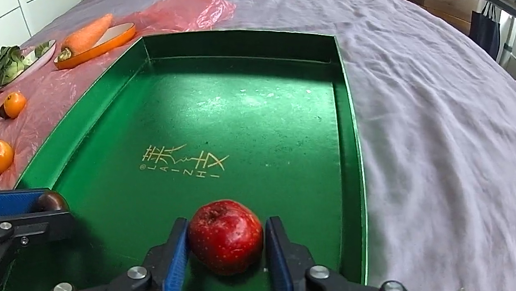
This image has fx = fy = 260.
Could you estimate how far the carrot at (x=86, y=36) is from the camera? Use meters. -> 0.378 m
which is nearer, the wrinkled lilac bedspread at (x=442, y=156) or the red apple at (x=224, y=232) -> the red apple
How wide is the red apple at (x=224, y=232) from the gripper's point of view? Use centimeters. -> 3.3 cm
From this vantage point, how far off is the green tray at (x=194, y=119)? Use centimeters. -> 20.0 cm
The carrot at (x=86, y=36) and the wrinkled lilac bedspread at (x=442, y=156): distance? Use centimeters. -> 52.9 cm
